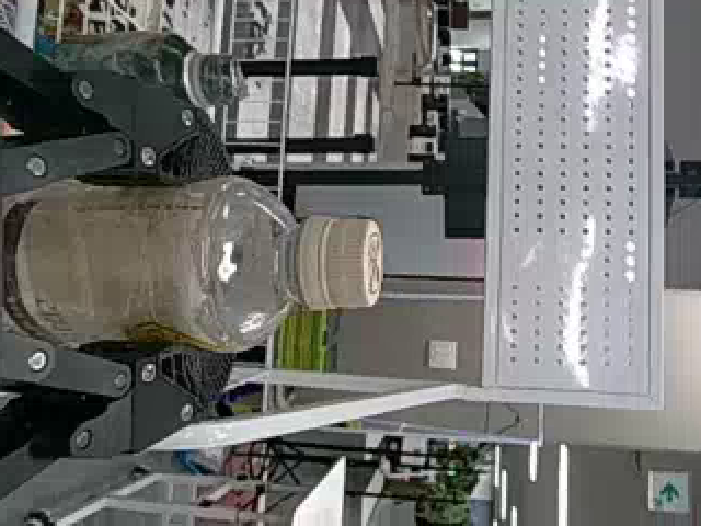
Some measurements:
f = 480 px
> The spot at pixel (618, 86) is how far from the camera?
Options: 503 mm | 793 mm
503 mm
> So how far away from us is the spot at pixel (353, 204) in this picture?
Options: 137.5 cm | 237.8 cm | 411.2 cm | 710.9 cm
237.8 cm
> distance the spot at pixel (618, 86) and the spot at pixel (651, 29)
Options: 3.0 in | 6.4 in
3.0 in
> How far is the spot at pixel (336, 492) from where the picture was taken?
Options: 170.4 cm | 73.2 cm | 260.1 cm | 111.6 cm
170.4 cm
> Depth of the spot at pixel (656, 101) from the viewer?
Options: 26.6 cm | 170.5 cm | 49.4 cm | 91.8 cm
49.4 cm
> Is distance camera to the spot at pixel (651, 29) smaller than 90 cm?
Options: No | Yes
Yes
